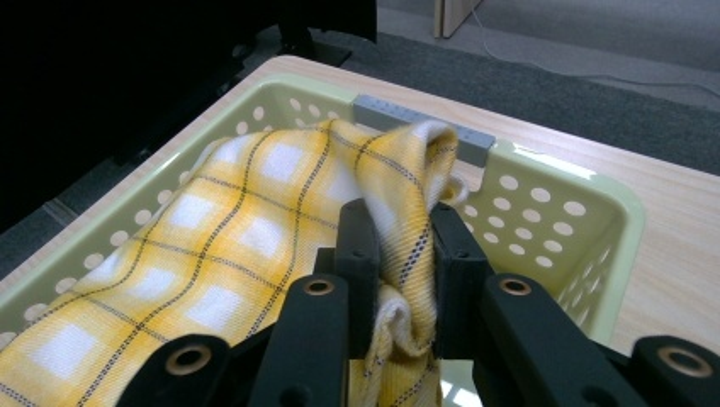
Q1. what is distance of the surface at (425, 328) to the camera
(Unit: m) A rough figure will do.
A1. 0.08 m

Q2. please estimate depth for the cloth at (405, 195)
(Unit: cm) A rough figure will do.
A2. 9 cm

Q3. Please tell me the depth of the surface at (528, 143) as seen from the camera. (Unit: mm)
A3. 279 mm

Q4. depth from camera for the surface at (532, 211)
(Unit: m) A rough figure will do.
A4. 0.18 m

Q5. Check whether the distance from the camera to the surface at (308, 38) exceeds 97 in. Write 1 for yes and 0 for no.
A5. 0

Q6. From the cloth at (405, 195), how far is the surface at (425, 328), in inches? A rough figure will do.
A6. 1 in

